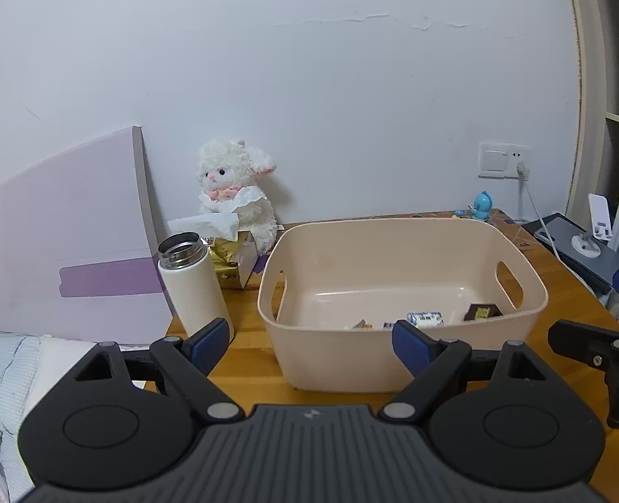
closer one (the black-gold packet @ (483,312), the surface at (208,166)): The black-gold packet @ (483,312)
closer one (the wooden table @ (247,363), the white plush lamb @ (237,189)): The wooden table
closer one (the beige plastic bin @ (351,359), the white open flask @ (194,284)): The beige plastic bin
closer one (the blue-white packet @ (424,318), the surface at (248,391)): The surface at (248,391)
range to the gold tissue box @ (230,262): 48.3cm
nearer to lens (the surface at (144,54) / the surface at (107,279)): The surface at (144,54)
